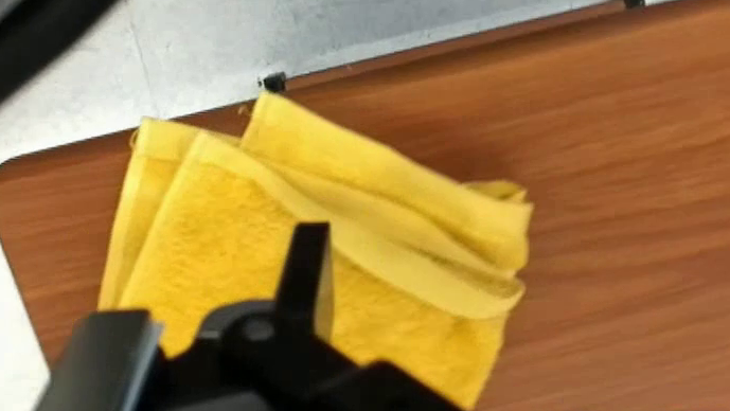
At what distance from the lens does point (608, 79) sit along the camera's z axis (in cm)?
34.2

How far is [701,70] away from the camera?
340 mm

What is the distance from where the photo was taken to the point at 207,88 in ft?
3.422

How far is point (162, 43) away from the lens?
1026 millimetres

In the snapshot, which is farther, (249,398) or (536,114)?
(536,114)

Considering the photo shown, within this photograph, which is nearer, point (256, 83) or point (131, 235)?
point (131, 235)

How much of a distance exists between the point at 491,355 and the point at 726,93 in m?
0.160

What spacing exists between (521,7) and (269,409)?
977mm

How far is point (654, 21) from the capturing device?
0.336 meters

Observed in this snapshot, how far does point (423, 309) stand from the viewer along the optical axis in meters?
0.343

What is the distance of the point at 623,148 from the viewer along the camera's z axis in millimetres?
351

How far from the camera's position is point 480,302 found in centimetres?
33.1

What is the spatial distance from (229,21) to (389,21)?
0.686 ft

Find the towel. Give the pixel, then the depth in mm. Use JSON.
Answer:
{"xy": [369, 232], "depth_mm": 333}

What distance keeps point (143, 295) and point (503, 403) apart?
0.182 m

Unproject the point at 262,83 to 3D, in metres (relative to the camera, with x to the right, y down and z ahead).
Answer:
(-0.136, -0.164, 1.039)

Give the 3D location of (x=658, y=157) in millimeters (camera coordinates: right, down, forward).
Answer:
(136, -22, 352)

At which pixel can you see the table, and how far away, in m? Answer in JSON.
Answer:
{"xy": [688, 126], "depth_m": 0.347}

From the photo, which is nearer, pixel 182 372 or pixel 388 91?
pixel 182 372
